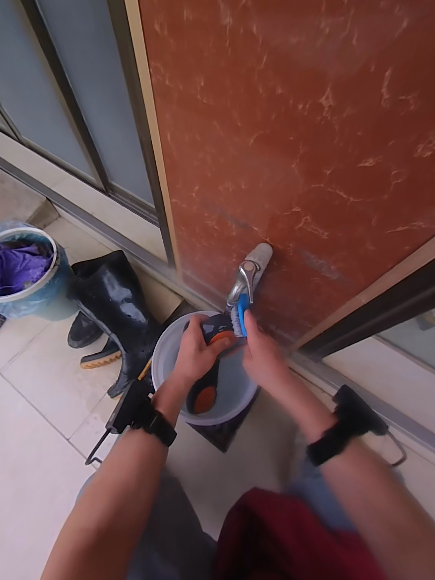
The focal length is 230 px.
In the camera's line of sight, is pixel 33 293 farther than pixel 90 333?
No

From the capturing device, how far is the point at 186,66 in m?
0.280

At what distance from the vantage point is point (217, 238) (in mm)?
524

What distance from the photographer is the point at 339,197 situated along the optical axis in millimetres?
291

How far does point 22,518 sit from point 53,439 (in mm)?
176

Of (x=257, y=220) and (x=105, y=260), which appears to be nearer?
(x=257, y=220)

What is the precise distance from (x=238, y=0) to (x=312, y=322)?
1.704 feet

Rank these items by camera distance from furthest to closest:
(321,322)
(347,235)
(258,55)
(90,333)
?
1. (90,333)
2. (321,322)
3. (347,235)
4. (258,55)

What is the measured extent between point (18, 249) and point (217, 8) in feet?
2.764

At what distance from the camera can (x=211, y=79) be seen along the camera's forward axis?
27.7cm

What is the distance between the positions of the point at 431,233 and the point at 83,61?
94.6 centimetres

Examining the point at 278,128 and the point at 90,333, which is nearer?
the point at 278,128

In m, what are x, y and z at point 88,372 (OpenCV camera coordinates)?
(-0.459, 0.294, 0.828)

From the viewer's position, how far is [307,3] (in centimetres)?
19.0

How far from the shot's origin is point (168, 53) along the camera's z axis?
0.282 meters

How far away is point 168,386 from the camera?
1.234 feet

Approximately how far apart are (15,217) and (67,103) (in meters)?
0.598

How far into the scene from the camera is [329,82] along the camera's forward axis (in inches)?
8.53

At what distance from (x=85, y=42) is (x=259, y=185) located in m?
0.725

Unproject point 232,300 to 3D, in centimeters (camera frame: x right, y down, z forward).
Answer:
(2.6, 1.9, 40.1)

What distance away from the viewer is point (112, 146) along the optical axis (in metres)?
0.867

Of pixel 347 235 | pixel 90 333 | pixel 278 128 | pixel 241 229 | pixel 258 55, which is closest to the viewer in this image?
pixel 258 55

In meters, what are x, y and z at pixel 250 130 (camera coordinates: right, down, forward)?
(0.043, -0.204, 0.297)
